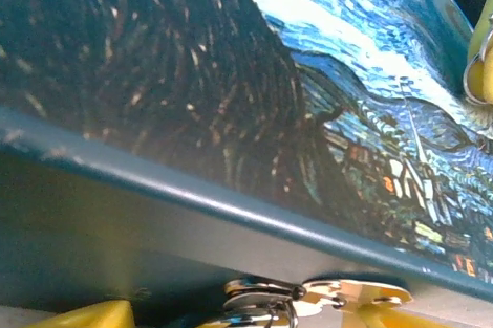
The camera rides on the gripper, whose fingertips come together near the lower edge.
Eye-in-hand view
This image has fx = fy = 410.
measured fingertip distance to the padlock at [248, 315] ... 1.3 centimeters.
